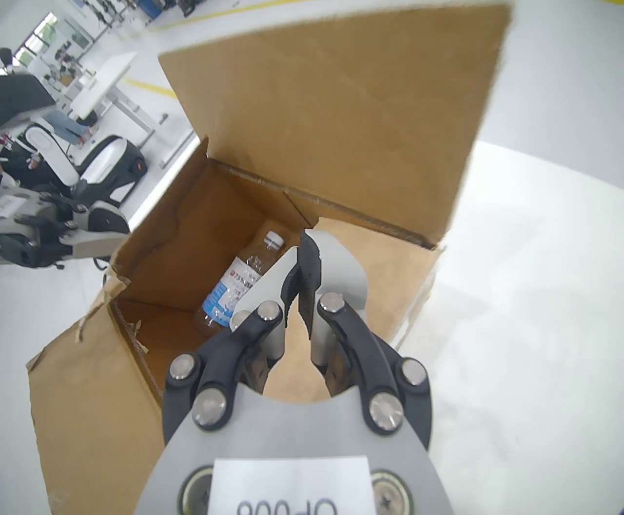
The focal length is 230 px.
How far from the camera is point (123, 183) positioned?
1.915m

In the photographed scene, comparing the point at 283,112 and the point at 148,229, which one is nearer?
the point at 283,112

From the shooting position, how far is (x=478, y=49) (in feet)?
0.246

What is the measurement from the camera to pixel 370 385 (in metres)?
0.061

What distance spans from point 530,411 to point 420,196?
25.7 centimetres

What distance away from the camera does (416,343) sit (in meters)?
0.273

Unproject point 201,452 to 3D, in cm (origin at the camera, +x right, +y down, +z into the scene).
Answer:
(-2.2, 4.5, 5.0)

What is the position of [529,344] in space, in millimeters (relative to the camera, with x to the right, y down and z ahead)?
(239, 98, 224)

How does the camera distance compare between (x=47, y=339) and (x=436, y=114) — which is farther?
(x=47, y=339)

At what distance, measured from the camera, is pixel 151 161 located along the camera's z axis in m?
2.077

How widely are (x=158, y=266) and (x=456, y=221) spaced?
0.411 m

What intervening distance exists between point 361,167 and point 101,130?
4.296 metres

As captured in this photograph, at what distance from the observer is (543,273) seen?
23.8cm

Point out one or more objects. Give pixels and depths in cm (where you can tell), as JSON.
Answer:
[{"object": "clear bottle", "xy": [233, 287]}, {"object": "open cardboard box", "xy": [180, 254], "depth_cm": 34.7}]

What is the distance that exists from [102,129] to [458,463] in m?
4.486

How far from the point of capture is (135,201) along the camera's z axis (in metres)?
1.944

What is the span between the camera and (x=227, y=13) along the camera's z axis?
2765 mm

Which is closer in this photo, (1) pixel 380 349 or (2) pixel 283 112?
(1) pixel 380 349
